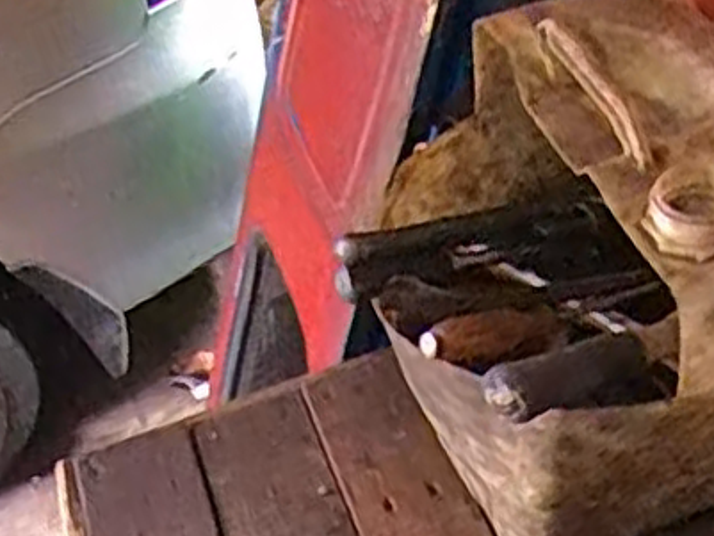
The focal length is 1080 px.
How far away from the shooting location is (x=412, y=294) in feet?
2.274

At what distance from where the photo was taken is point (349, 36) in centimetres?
99.8

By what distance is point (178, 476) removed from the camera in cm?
84.9

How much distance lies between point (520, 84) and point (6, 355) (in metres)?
1.039

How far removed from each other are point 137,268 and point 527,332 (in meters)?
0.941

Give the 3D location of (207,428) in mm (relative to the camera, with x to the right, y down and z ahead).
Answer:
(-121, 130, 879)

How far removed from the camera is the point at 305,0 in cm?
107.2

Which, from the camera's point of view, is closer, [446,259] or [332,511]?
[446,259]

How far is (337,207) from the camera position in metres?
0.995

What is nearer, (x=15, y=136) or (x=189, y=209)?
(x=15, y=136)

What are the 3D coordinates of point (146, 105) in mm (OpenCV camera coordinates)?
(-277, -214, 1436)

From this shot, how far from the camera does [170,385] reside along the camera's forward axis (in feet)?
5.778

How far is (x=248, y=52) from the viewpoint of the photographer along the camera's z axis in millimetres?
1454

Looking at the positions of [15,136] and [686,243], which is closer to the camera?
[686,243]

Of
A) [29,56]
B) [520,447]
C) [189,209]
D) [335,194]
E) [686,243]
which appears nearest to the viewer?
[686,243]

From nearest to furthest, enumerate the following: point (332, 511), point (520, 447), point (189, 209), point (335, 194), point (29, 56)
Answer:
point (520, 447), point (332, 511), point (335, 194), point (29, 56), point (189, 209)

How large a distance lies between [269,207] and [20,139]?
0.331 m

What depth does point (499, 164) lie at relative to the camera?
85.3 centimetres

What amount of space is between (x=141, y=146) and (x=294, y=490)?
75.3 centimetres

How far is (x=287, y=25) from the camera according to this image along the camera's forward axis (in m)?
1.120

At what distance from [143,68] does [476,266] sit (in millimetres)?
765

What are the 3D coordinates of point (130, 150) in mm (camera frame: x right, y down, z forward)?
(-302, -157, 1456)

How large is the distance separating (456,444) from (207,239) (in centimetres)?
89.0
